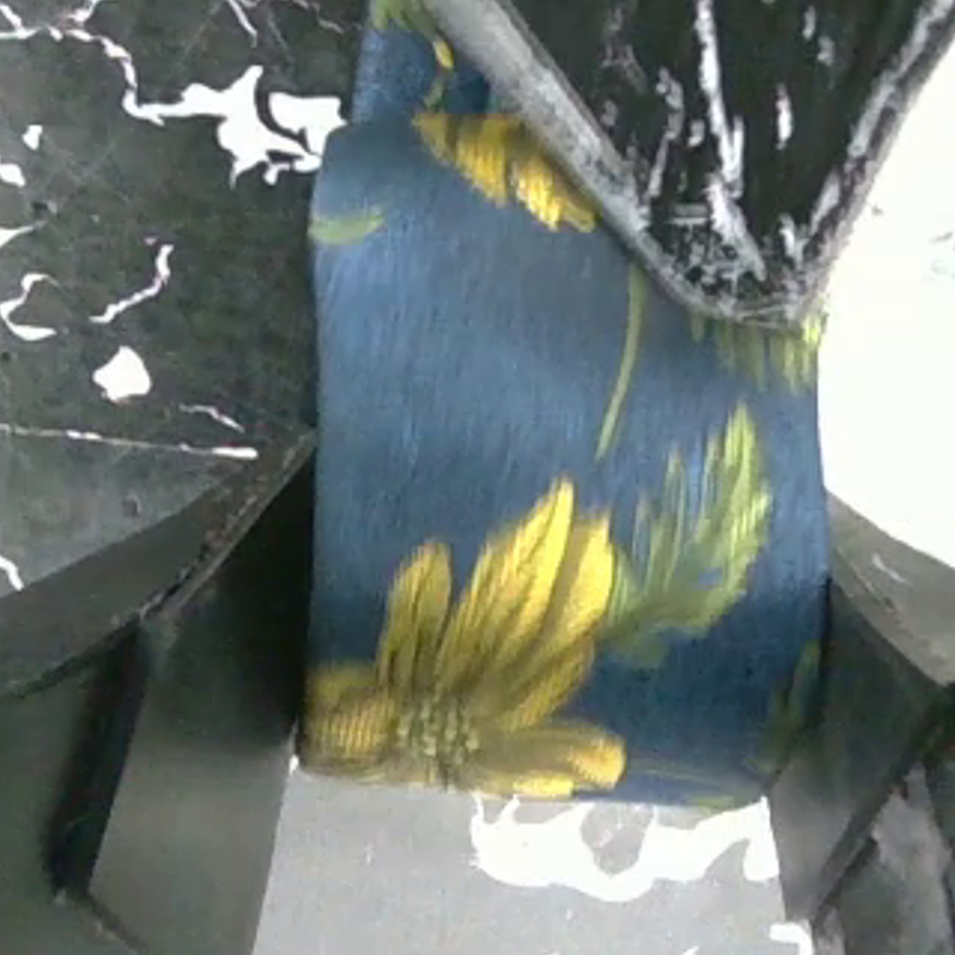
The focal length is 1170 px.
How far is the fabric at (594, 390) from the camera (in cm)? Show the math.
True size ~ 4.4 cm
Opposite edges: (320, 385), (813, 394)
Apparent size = sqrt((813 - 320)**2 + (394 - 385)**2) = 493 px
Depth = focal length * true size / apparent size = 1170 * 4.4 / 493 = 10.4 cm
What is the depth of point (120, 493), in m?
0.152
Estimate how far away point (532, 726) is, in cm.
10.4
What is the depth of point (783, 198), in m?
0.095
